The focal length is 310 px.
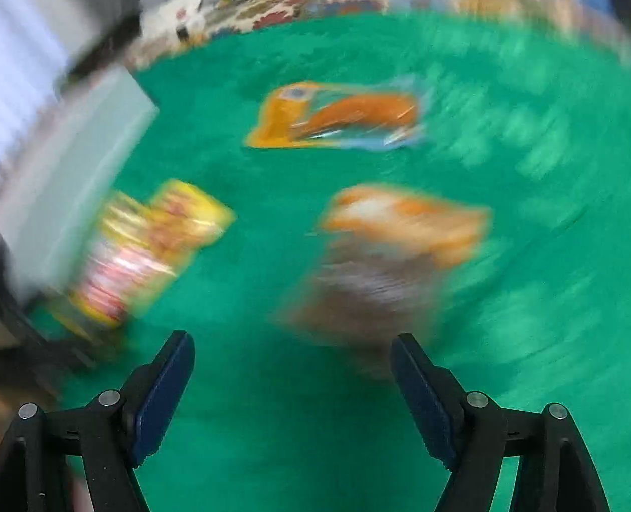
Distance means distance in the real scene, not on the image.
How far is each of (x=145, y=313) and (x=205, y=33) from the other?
958mm

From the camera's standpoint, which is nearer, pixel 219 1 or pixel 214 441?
pixel 214 441

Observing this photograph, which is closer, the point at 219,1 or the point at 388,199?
the point at 388,199

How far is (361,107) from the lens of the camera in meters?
0.249

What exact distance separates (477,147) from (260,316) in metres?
0.219

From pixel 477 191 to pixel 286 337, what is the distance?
172mm

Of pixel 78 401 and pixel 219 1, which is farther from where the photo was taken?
pixel 219 1

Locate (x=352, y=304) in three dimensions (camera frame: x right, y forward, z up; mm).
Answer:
(23, 193, -31)

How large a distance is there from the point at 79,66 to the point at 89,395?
1.690 metres

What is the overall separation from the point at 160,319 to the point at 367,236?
0.176 m

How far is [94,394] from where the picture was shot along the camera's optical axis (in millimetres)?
208

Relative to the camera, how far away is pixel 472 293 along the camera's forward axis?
17.5cm

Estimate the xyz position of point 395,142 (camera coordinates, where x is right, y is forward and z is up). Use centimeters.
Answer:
(6.8, 24.3, 9.5)

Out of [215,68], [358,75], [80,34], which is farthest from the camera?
[80,34]

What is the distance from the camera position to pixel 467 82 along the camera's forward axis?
0.259m

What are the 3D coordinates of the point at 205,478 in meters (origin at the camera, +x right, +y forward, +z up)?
(-0.070, 0.160, -0.152)

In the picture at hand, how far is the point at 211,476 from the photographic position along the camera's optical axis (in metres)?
0.160

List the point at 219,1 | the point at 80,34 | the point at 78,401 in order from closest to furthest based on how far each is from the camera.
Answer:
the point at 78,401 < the point at 219,1 < the point at 80,34

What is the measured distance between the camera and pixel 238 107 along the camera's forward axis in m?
0.333

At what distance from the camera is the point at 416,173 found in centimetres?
22.5

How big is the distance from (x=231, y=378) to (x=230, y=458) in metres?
0.056

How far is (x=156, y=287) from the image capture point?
9.49 inches

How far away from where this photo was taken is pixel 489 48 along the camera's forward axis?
28.1 centimetres
